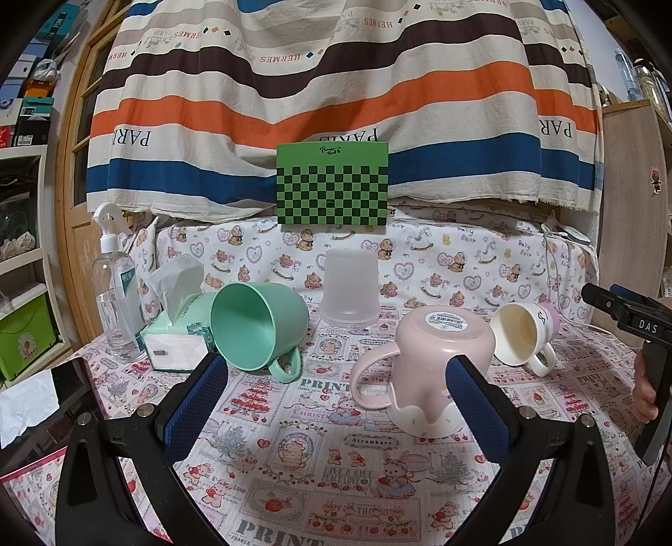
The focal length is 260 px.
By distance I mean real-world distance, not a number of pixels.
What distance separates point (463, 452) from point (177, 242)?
567 millimetres

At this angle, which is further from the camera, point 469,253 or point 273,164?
point 273,164

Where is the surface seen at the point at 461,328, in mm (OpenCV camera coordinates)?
(96, 36, 176)

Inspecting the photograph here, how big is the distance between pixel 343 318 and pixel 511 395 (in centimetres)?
25.2

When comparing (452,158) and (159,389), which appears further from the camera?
(452,158)

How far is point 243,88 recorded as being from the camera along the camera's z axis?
1.256 ft

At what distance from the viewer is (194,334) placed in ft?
0.805

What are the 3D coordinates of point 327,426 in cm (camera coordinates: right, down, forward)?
(-0.6, 12.5, 19.6)

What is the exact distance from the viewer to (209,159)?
0.409 meters

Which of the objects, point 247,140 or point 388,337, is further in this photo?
point 247,140

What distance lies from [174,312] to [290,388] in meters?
0.159

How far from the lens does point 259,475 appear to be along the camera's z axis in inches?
5.60

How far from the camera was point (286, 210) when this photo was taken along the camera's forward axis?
0.398 m

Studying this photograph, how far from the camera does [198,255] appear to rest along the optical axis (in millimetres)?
462

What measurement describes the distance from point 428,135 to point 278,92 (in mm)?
313

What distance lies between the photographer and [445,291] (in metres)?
0.437

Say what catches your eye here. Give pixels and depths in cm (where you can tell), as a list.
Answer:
- pink cup [437, 362]: 15.9 cm
- green cup [260, 325]: 30.7 cm
- spray bottle [115, 294]: 23.5 cm
- frosted clear cup [349, 287]
- green checkered box [332, 189]: 37.9 cm
- tissue box [177, 328]: 24.3 cm

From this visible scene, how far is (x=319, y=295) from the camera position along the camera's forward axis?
1.489 ft
